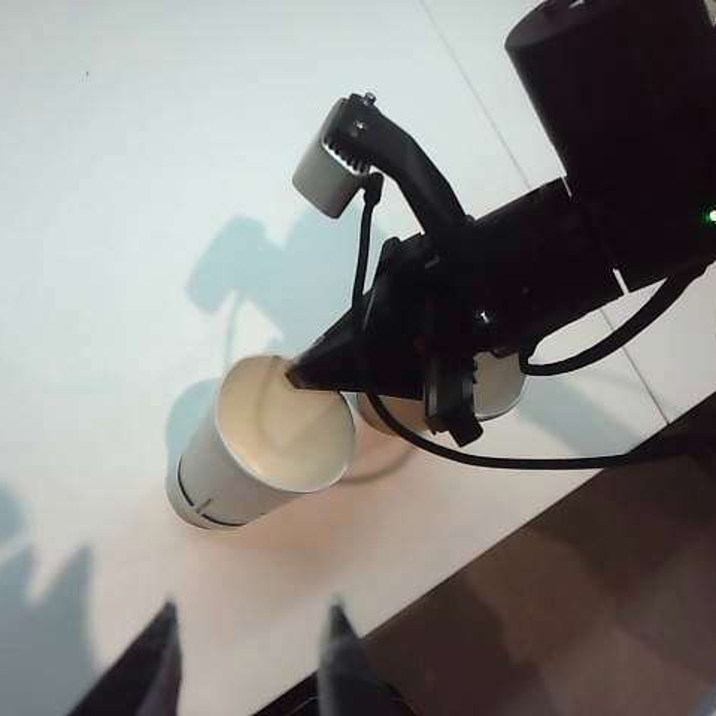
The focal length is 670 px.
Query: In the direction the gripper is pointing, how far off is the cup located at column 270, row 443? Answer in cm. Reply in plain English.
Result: The along-axis distance from the fingertips to the cup located at column 270, row 443 works out to 21.8 cm.
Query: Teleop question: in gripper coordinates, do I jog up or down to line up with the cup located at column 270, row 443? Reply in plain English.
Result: To aim directly at the cup located at column 270, row 443, the end effector must shift, in its own frame, down.
